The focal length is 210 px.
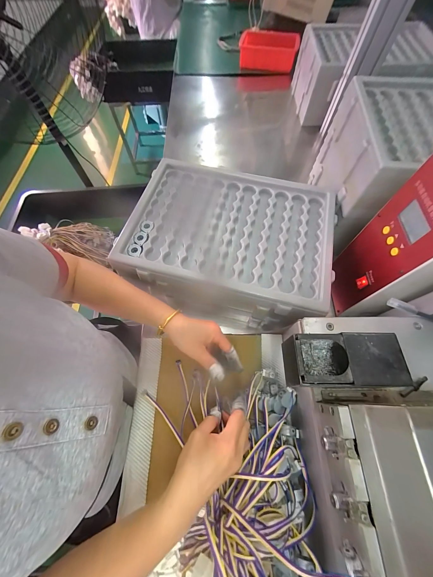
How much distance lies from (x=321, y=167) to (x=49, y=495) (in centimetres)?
75.9

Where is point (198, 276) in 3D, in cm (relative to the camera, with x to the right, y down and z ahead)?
(-3.2, -2.2, 37.1)

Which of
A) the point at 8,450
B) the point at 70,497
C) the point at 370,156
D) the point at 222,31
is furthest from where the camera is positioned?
the point at 222,31

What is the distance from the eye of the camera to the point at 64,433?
19.1cm

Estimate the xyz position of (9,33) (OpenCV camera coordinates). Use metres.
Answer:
(-0.573, -0.708, 0.591)

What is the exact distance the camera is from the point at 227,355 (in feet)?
1.093

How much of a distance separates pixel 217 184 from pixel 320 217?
237 mm

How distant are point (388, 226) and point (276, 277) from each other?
18.2cm

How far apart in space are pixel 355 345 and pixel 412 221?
200mm

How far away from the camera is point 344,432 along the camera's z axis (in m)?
0.203

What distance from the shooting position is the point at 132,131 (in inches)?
79.62

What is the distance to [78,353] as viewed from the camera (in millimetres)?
218

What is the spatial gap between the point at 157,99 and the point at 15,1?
0.970 metres

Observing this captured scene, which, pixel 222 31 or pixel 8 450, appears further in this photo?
pixel 222 31

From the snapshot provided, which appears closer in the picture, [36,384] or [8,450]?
[8,450]

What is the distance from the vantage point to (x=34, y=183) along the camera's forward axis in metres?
0.981

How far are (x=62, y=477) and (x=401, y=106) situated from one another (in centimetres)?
79.2

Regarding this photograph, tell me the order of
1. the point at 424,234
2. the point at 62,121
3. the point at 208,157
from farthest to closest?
the point at 62,121 > the point at 208,157 > the point at 424,234

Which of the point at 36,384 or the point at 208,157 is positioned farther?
the point at 208,157

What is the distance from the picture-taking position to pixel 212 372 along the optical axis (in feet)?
1.003

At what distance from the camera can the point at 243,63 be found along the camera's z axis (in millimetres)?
1027

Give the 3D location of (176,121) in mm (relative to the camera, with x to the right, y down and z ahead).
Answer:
(-147, -619, 791)

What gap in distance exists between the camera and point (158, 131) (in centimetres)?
212.2
